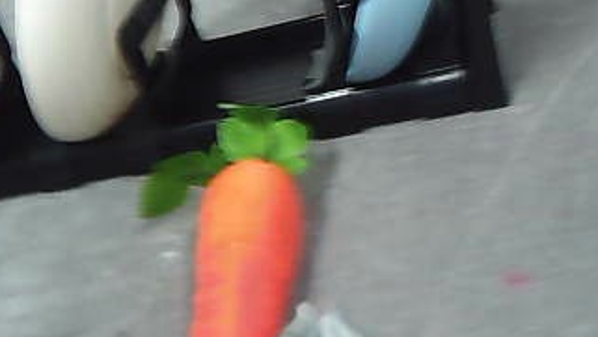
Q: How far off are the gripper fingertips from the carrot at x=254, y=211?
1. 7.7 centimetres
2. 12.3 centimetres
3. 19.7 centimetres
A: 3. 19.7 centimetres
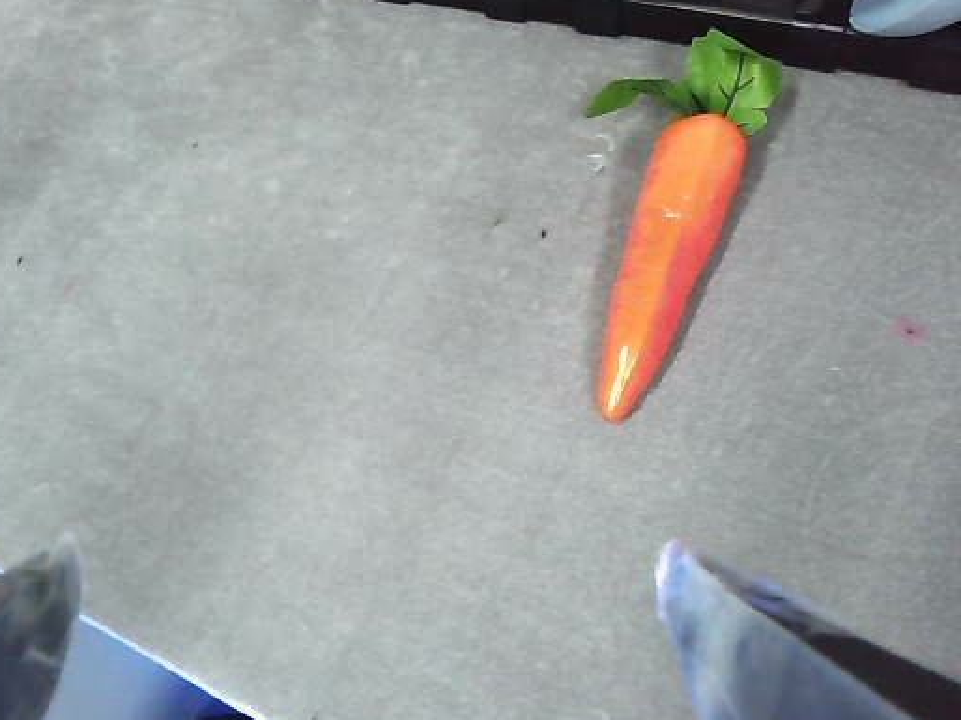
Q: How far off are the gripper fingertips from the carrot at x=726, y=92?
1. 21.3 centimetres
2. 13.4 centimetres
3. 33.7 centimetres
4. 8.5 centimetres
A: 3. 33.7 centimetres
